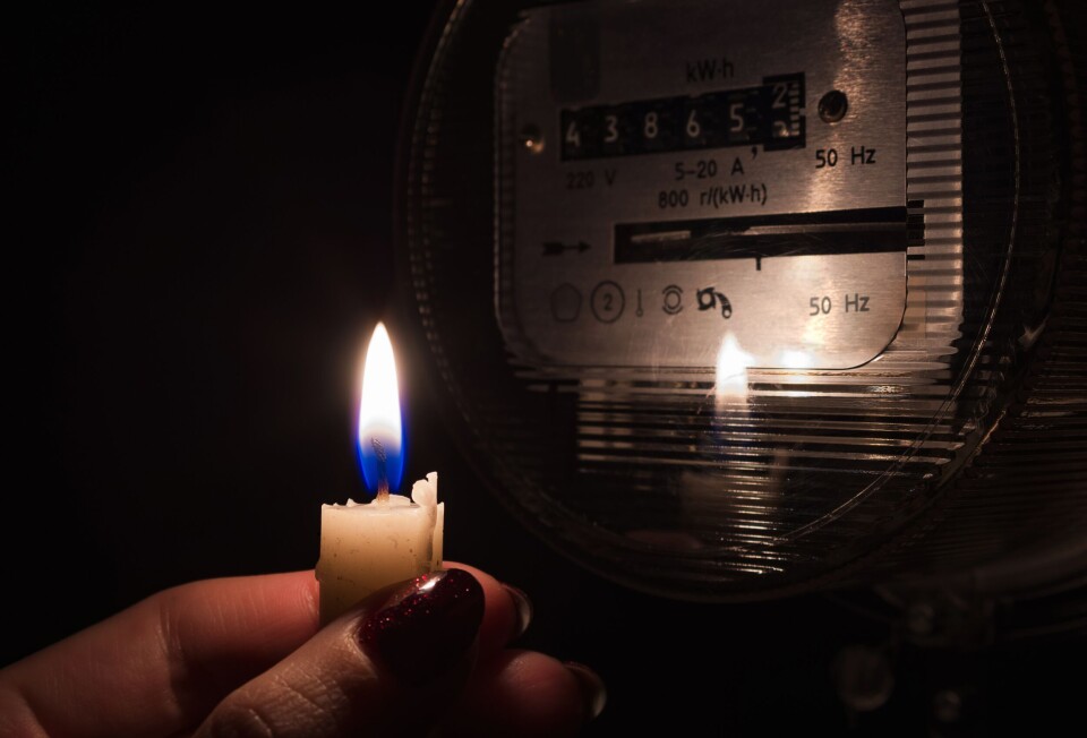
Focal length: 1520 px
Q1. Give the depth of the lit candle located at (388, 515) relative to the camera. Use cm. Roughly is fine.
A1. 21

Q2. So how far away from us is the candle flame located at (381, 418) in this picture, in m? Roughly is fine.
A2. 0.23

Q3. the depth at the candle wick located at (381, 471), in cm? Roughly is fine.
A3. 22

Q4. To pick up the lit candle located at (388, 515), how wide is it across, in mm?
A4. 17

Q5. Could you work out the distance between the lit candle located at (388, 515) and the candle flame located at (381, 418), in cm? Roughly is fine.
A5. 2

